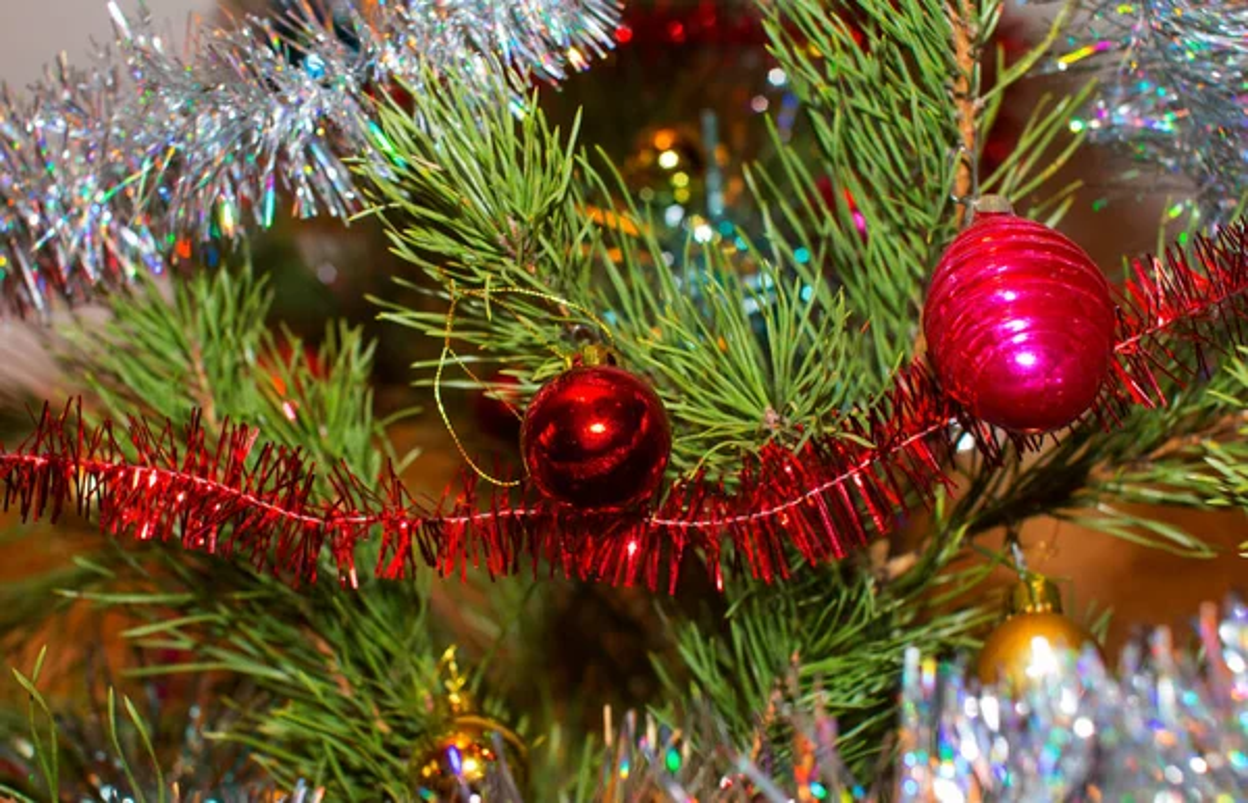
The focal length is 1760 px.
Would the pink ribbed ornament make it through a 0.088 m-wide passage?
yes

